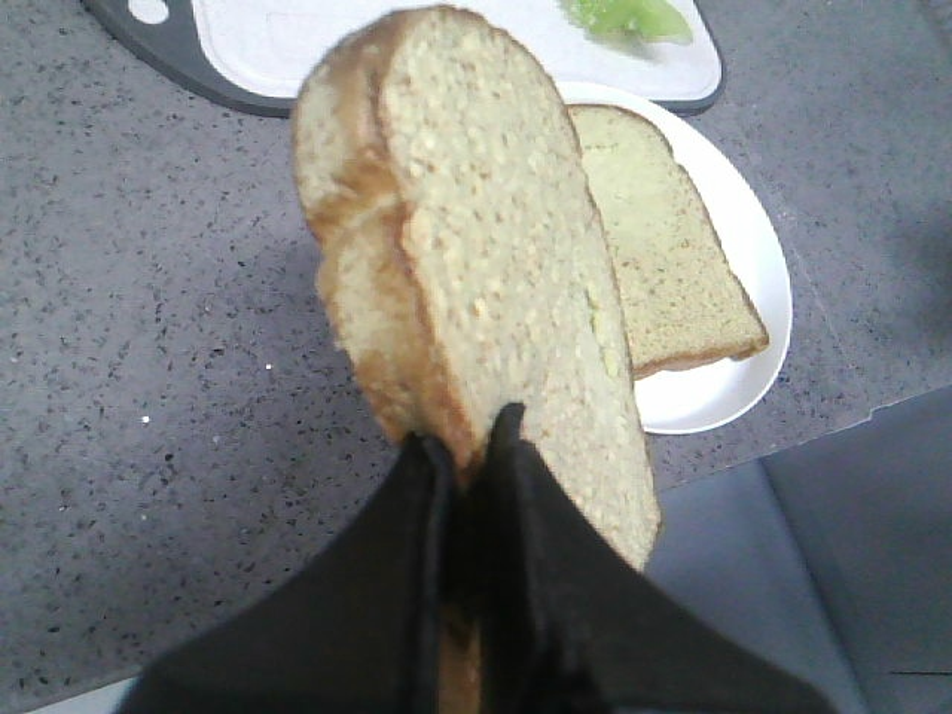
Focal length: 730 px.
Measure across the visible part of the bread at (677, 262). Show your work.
Physical span ≈ 12.8 cm
Opposite edges: (642, 118), (703, 363)
Span in the image = √((703 - 642)² + (363 - 118)²) = 252 px
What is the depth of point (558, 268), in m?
0.147
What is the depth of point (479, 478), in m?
0.109
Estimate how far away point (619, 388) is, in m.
0.165
